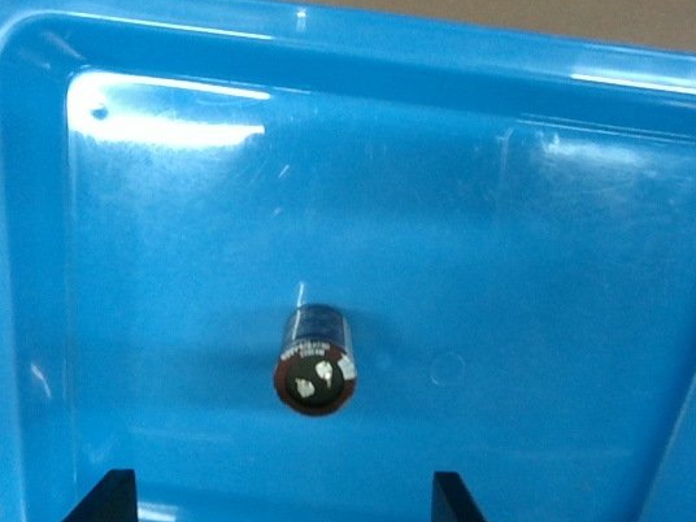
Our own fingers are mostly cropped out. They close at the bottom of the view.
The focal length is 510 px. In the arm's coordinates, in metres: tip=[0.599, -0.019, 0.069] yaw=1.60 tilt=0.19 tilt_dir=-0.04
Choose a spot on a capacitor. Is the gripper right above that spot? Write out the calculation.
Capacitor: at (316, 374)
Spot straight below the gripper: (295, 398)
Error right in the image ≈ 0.010 m
Error up in the image ≈ 0.033 m
Image right, in the arm's axes = (cos(yaw), sin(yaw)) = (cos(1.60), sin(1.60)) = (-0.029, 1.000)
Image up, in the arm's axes = (-sin(yaw), cos(yaw)) = (-1.000, -0.029)
Move = error right · image right + error up · image up = 0.010 · (-0.029, 1.000) + 0.033 · (-1.000, -0.029) = (-0.033, 0.009) m
New position = tip + move = (0.599, -0.019) + (-0.033, 0.009) = (0.566, -0.010) m
Length of the move = √((-0.033)² + 0.009²) = 0.034 m
Lined up (within 0.02 m)? 0.034 ≥ 0.02, so no
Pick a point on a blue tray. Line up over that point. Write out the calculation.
Blue tray: at (191, 166)
Spot straight below the gripper: (295, 398)
Error right in the image ≈ -0.039 m
Error up in the image ≈ 0.106 m
Image right, in the arm's axes = (cos(yaw), sin(yaw)) = (cos(1.60), sin(1.60)) = (-0.029, 1.000)
Image up, in the arm's axes = (-sin(yaw), cos(yaw)) = (-1.000, -0.029)
Move = error right · image right + error up · image up = -0.039 · (-0.029, 1.000) + 0.106 · (-1.000, -0.029) = (-0.105, -0.042) m
New position = tip + move = (0.599, -0.019) + (-0.105, -0.042) = (0.494, -0.061) m
Length of the move = √((-0.105)² + (-0.042)²) = 0.113 m
Lined up to begin with (within 0.02 m)? 0.113 ≥ 0.02, so no
